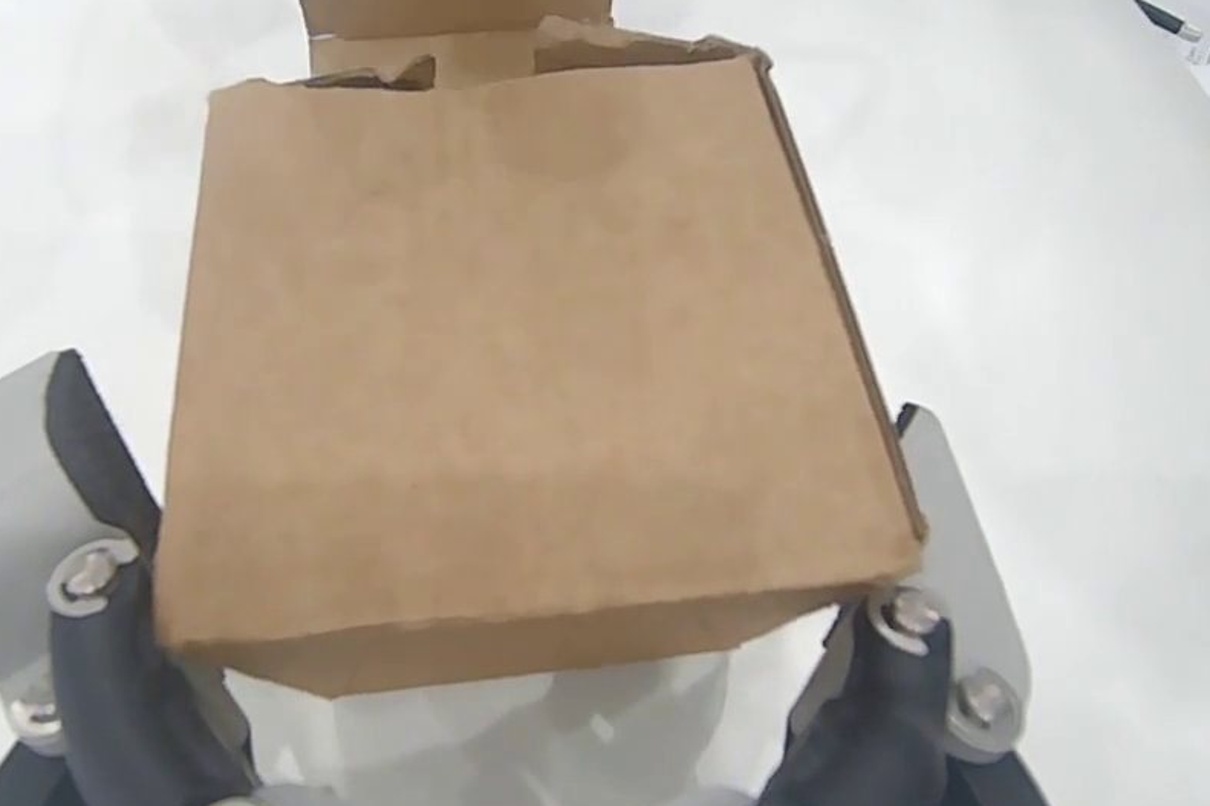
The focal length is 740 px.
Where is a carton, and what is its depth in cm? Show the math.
Pixel: (504, 378)
Edges: (183, 343), (835, 269)
Size in pixels = √((835 - 183)² + (343 - 269)²) = 656 px
Actual size ≈ 8.2 cm
Distance = focal length × actual size / size in pixels = 740 × 8.2 / 656 = 9.2 cm
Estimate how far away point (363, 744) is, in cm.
14.0
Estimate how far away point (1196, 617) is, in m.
0.15
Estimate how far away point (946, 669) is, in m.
0.08
